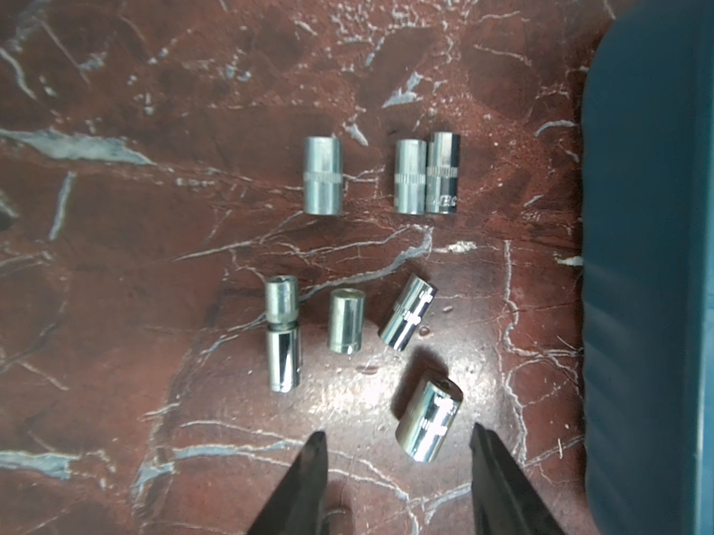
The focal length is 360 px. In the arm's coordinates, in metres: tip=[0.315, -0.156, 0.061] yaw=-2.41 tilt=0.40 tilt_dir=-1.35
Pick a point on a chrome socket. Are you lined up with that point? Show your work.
Chrome socket: pixel (418, 293)
Where the gripper would land: (378, 364)
Offset right in the image ≈ 0.013 m
Offset up in the image ≈ 0.030 m
Image right, in the arm's axes = (cos(yaw), sin(yaw)) = (cos(-2.41), sin(-2.41)) = (-0.744, -0.668)
Image up, in the arm's axes = (-sin(yaw), cos(yaw)) = (0.668, -0.744)
Move = offset right · image right + offset up · image up = 0.013 · (-0.744, -0.668) + 0.030 · (0.668, -0.744) = (0.010, -0.031) m
Goal = tip + move = (0.315, -0.156) + (0.010, -0.031) = (0.325, -0.187) m
Distance to move = √(0.010² + (-0.031)²) = 0.033 m
Lined up (within 0.02 m)? 0.033 ≥ 0.02, so no
